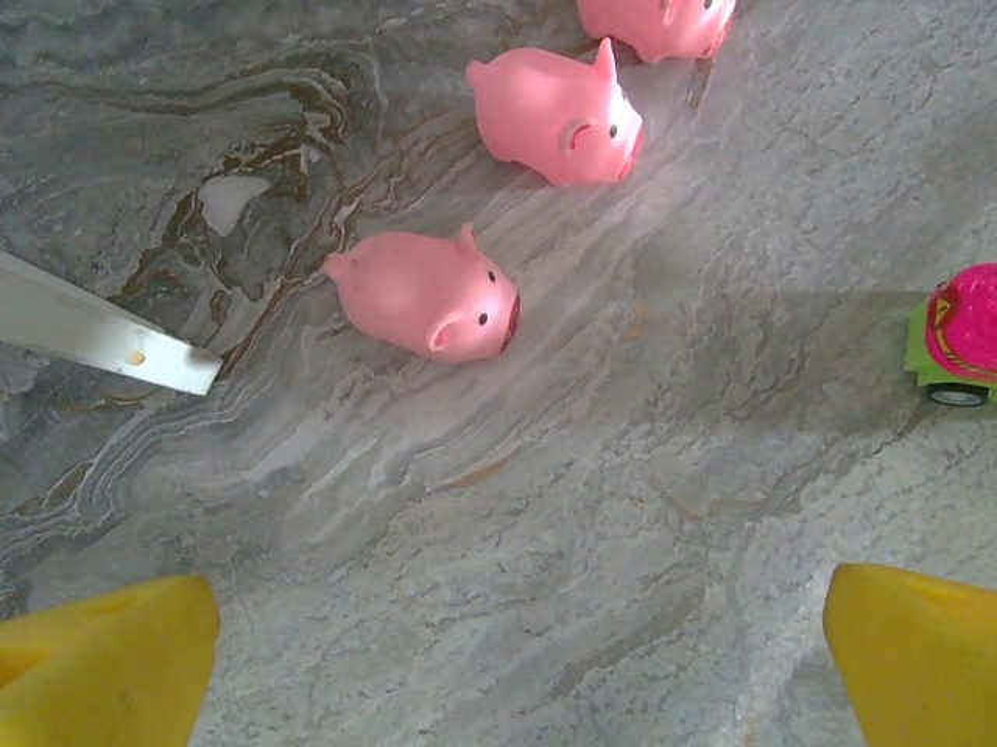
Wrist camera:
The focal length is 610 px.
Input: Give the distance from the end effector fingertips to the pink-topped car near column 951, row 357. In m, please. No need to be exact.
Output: 0.12 metres
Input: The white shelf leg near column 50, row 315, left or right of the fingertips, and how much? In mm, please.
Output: Left by 88 millimetres
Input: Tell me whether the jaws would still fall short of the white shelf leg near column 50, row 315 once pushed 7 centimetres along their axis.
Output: No
